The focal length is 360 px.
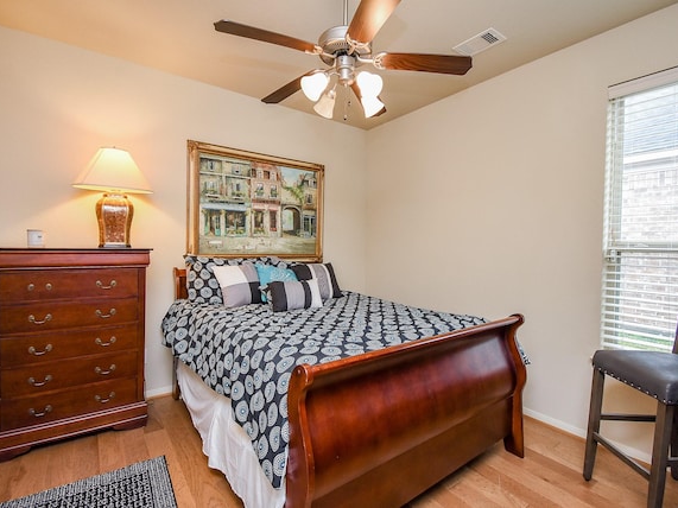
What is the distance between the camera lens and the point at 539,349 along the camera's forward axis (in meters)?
2.50

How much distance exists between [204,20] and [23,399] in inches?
94.9

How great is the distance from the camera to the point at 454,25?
6.97ft

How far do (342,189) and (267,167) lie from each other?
0.91 metres

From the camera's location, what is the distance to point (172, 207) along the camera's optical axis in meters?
2.94

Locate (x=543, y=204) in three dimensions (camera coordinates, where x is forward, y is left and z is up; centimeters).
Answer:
(246, -144, 35)

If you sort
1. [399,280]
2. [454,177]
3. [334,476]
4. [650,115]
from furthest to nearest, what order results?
[399,280], [454,177], [650,115], [334,476]

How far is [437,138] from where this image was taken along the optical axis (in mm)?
3224

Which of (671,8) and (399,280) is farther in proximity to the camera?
(399,280)

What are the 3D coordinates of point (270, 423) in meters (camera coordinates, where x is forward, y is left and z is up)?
(1.34, 0.25, -0.63)

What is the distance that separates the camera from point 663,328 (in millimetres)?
1950

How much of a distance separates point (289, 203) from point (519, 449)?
8.78 ft

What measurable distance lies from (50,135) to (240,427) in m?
2.31

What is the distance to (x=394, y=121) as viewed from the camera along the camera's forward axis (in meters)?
3.69

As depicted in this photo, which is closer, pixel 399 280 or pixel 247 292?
pixel 247 292

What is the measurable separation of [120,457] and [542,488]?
229cm

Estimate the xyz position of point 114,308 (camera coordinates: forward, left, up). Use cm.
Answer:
(231, 140, -34)

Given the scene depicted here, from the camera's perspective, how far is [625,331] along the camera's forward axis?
2083mm

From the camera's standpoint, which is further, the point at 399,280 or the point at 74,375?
the point at 399,280

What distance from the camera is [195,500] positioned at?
5.67ft

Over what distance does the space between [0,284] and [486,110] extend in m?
3.37

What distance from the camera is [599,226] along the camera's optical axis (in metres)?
2.17

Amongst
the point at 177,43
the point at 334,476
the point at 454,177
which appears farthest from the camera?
the point at 454,177
